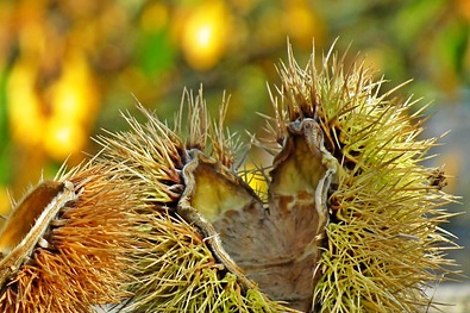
Prompt: The spiny husk at (349, 236) is how far from the camera?
Response: around 11.5in

